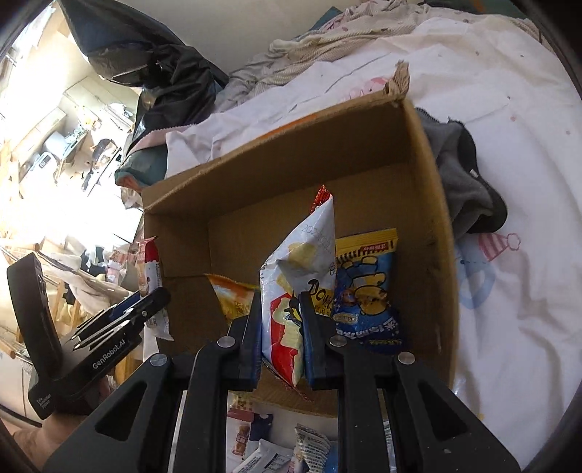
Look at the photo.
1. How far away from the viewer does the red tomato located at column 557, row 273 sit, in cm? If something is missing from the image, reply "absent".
absent
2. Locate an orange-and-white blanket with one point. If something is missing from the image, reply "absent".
absent
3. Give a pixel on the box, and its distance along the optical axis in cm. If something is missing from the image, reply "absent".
column 291, row 160, 16.5 centimeters
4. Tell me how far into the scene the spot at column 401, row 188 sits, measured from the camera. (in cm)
18.0 centimeters.
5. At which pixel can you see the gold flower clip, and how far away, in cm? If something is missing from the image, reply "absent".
absent
